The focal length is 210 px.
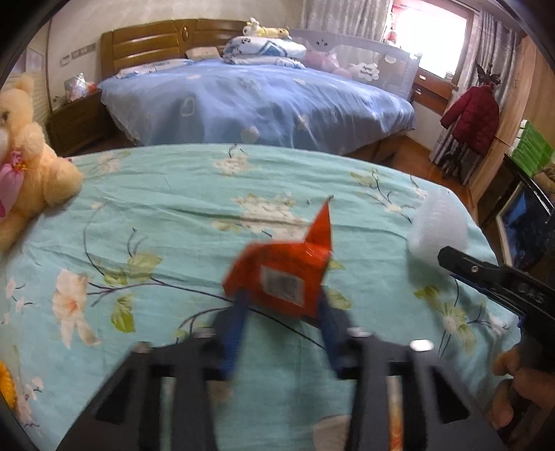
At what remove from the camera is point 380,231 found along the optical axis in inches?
7.89

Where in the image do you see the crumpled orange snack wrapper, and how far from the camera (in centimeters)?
[284,274], 11.6 centimeters

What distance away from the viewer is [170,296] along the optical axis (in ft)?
0.438

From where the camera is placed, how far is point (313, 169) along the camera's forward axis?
0.842 feet

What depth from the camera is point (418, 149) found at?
1988 mm

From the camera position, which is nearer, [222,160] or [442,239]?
[442,239]

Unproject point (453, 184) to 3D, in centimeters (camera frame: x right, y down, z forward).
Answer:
(174.4, -54.4, 161.0)

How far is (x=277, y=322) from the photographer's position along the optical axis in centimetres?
13.3

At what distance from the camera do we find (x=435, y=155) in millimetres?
1802

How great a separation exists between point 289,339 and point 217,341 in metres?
0.065

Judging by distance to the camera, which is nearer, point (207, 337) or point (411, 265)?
point (207, 337)

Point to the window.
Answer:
(430, 35)

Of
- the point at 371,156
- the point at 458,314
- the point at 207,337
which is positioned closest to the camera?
the point at 207,337

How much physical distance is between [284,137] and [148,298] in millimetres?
366

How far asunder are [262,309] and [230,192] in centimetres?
12.5

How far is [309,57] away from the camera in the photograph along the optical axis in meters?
1.565

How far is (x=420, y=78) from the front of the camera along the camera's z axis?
4.932 feet

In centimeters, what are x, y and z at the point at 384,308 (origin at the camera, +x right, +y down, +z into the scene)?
(8.0, 5.4, 14.7)

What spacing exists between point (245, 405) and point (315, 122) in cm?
51.6
